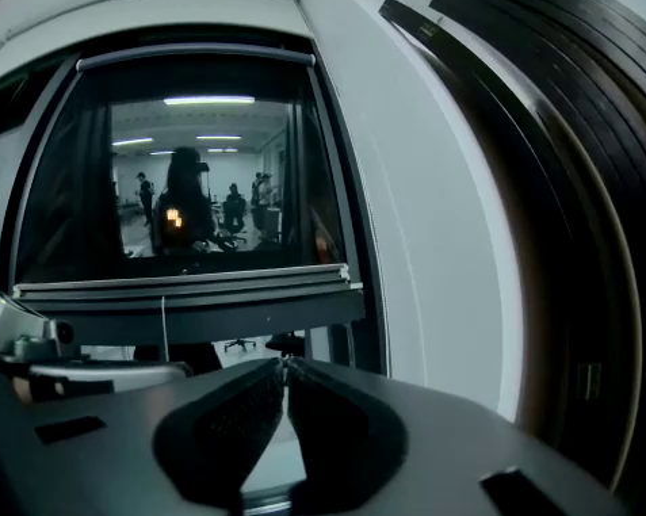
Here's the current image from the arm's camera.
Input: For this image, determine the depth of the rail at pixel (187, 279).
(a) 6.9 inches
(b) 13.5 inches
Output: (b) 13.5 inches
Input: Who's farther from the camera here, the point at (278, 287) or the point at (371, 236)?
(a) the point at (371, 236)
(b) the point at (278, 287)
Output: (a) the point at (371, 236)
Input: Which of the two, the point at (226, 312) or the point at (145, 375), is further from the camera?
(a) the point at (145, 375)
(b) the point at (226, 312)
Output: (b) the point at (226, 312)
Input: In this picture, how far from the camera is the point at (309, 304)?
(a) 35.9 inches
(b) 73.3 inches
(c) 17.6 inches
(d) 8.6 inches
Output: (c) 17.6 inches
